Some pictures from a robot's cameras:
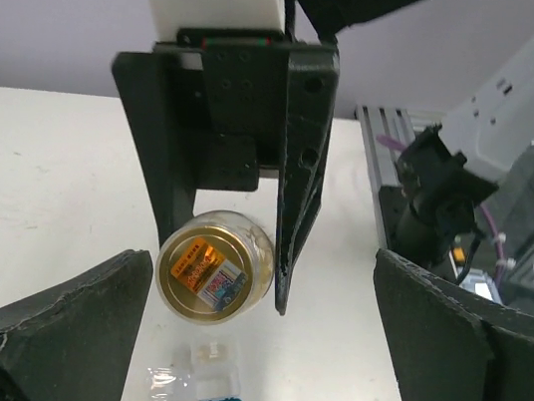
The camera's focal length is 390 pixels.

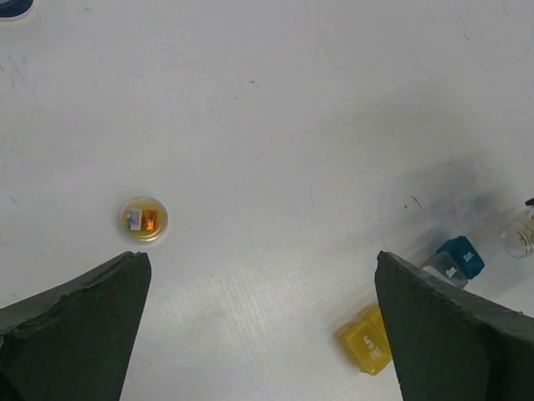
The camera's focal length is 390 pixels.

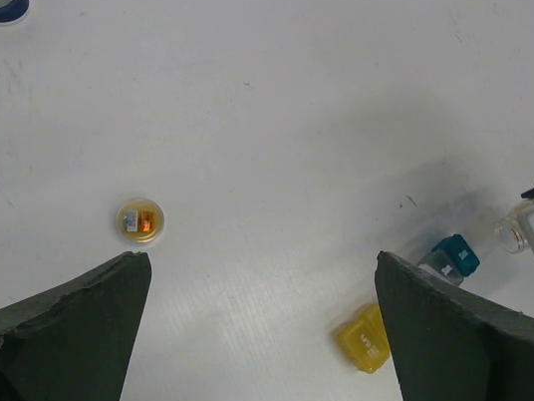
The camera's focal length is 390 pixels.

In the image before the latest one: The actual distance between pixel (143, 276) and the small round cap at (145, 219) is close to 19 centimetres.
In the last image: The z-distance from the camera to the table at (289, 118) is 41 centimetres.
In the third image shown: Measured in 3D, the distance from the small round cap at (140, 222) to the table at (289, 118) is 19 centimetres.
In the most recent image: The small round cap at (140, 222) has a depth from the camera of 32 centimetres.
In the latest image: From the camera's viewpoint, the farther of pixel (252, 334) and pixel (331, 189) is pixel (331, 189).
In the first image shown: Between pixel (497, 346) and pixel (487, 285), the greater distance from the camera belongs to pixel (487, 285).
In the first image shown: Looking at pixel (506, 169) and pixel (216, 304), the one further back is pixel (506, 169).
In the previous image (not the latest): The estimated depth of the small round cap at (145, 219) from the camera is 32 centimetres.
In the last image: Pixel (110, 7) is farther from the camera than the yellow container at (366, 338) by 6 centimetres.
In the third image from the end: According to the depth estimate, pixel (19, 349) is 7 centimetres from the camera.
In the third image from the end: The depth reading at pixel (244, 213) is 49 centimetres.
